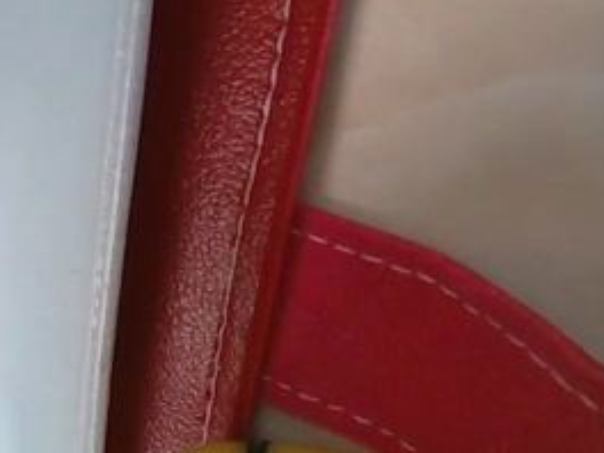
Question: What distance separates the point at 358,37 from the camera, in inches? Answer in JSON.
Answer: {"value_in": 3.2}

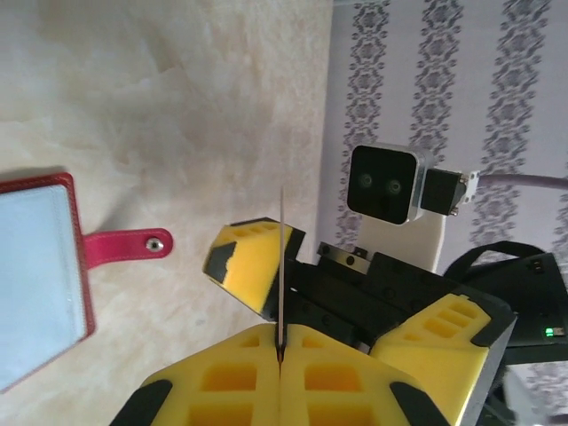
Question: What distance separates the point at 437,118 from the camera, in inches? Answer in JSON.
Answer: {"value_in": 26.8}

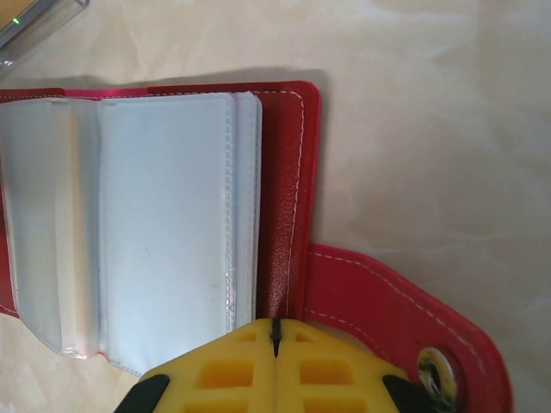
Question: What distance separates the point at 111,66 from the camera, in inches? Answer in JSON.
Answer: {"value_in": 4.8}

